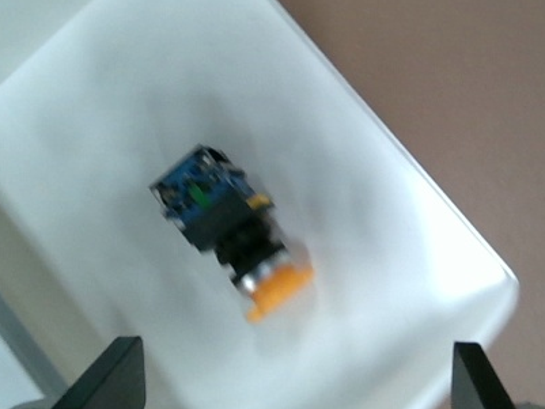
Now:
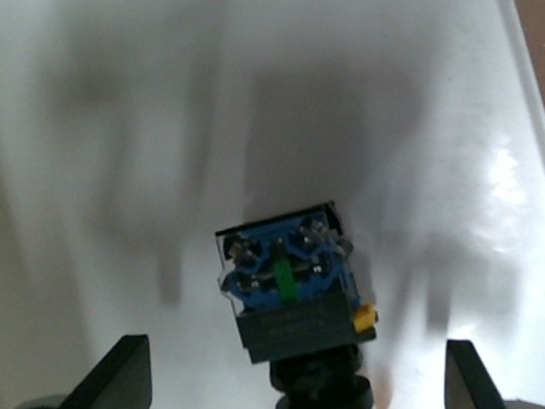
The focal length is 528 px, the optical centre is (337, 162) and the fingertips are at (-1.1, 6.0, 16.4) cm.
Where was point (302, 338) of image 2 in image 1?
[222, 224]
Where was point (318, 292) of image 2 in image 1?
[221, 194]
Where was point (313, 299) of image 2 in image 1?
[219, 199]
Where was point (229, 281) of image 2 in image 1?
[169, 213]
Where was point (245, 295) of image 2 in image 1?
[181, 216]
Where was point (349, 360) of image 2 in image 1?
[256, 225]
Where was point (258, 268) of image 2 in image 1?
[181, 197]
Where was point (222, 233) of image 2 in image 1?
[153, 187]
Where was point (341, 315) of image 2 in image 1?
[238, 201]
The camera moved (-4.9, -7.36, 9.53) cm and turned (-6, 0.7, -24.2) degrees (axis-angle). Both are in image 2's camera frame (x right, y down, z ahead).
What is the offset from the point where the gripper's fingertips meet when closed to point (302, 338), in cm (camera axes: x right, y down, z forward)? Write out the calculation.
In image 1: (222, 224)
Lens distortion: small
Corrected for the turn = (222, 224) rotated by (6, -0.7, 24.2) degrees = (212, 116)
Parallax in y = 116 - 338 = -222 px
Pixels from centre = 116 - 162 = -46 px
Depth = (focal length · move down - pixels from centre · move ahead) / parallax = (528 · (-7.36) - (-46) · 9.53) / (-222) = (-3886.08 - (-438.38)) / (-222) = -3447.7 / (-222) = 15.5 cm
Right of the camera = (x - centre x) · depth / focal length = (302 - 337) · 15.5 / 528 = -1.0 cm
Down from the camera = (y - centre y) · depth / focal length = (338 - 162) · 15.5 / 528 = 5.2 cm
From the fingertips = (right, down, depth) - fingertips = (-1.0, 5.2, 15.5) - (-1.1, 6.0, 16.4) = (0.1, -0.8, -0.9) cm
Between the fingers? yes
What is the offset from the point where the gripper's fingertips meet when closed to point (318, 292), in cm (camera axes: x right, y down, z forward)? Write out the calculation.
In image 1: (221, 194)
Lens distortion: small
Corrected for the turn = (221, 194) rotated by (6, -0.7, 24.2) degrees = (223, 88)
Parallax in y = 88 - 292 = -204 px
Pixels from centre = 88 - 162 = -74 px
Depth = (focal length · move down - pixels from centre · move ahead) / parallax = (528 · (-7.36) - (-74) · 9.53) / (-204) = (-3886.08 - (-705.22)) / (-204) = -3180.86 / (-204) = 15.6 cm
Right of the camera = (x - centre x) · depth / focal length = (318 - 337) · 15.6 / 528 = -0.6 cm
Down from the camera = (y - centre y) · depth / focal length = (292 - 162) · 15.6 / 528 = 3.8 cm
From the fingertips = (right, down, depth) - fingertips = (-0.6, 3.8, 15.6) - (-1.1, 6.0, 16.4) = (0.5, -2.2, -0.8) cm
Between the fingers? no
